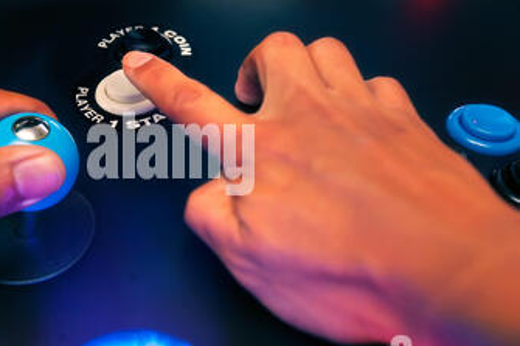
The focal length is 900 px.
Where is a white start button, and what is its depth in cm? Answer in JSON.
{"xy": [121, 95], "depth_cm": 42.1}
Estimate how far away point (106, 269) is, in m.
0.364
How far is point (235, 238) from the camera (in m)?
0.356
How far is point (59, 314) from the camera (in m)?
0.349
